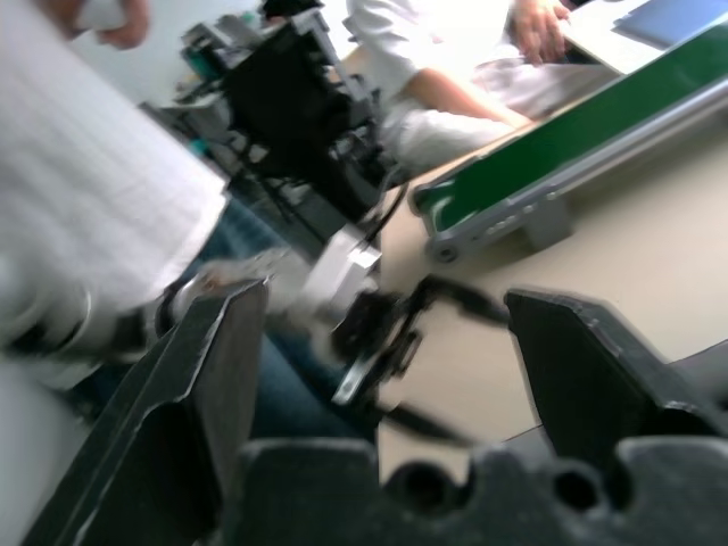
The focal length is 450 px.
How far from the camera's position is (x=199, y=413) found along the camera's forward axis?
0.204 ft

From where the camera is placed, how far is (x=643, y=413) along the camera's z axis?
62mm

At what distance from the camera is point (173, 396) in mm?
61

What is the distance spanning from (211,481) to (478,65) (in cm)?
102.7

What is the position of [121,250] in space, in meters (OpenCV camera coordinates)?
(-0.283, -0.024, 0.531)

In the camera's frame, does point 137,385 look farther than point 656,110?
No

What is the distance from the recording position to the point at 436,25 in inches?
35.76

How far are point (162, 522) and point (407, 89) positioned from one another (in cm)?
96.4

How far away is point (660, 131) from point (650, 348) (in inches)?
16.26

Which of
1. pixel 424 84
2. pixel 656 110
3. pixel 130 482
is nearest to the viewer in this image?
pixel 130 482

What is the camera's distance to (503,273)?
16.92 inches

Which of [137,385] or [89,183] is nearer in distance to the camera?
[137,385]

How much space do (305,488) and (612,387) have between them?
0.157 feet

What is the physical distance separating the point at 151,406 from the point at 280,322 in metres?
0.280

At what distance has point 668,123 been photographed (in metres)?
0.388

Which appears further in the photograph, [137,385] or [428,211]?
[428,211]

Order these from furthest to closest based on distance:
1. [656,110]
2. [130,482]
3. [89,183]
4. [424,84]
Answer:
[424,84], [89,183], [656,110], [130,482]

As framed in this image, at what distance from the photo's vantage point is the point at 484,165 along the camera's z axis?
0.474m

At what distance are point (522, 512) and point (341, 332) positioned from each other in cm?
27.1

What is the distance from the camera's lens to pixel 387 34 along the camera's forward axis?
0.904 m

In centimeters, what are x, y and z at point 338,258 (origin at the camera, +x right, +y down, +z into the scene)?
(-1.5, -0.9, 32.3)

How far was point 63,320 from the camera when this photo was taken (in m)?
0.391

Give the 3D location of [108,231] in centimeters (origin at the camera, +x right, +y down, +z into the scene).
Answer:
(-29.6, -4.7, 52.8)
